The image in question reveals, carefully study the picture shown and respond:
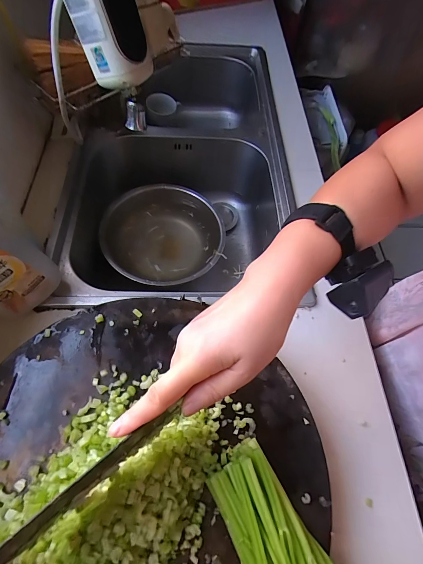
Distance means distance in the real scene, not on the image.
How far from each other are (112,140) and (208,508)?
0.648 m

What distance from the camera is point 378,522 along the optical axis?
338 mm

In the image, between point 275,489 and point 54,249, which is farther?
point 54,249

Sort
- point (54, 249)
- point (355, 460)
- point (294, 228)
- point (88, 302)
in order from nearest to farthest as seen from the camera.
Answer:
point (294, 228)
point (355, 460)
point (88, 302)
point (54, 249)

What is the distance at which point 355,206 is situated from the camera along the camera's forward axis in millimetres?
263

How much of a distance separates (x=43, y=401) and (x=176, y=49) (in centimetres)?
57.7

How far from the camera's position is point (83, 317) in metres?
0.381

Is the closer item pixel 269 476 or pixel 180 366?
pixel 180 366

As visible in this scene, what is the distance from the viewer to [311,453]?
327 millimetres

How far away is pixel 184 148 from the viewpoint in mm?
670

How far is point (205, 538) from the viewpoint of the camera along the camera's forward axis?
28.8cm

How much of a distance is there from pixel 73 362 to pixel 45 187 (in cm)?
34.4

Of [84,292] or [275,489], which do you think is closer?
[275,489]

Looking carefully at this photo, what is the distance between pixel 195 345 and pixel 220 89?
2.825ft

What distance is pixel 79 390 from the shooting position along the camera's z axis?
343mm

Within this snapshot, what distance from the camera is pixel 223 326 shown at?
0.727ft

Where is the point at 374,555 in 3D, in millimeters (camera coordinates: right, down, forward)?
(171, 286, 320)

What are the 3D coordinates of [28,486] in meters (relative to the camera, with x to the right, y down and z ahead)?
(-0.178, 0.199, 0.295)

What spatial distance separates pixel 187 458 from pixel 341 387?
0.747 ft

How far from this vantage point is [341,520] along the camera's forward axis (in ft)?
1.122

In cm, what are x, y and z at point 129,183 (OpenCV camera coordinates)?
(-18.5, -22.1, 68.1)

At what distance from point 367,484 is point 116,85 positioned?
0.558 m

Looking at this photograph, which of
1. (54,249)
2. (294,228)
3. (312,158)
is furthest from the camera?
(312,158)
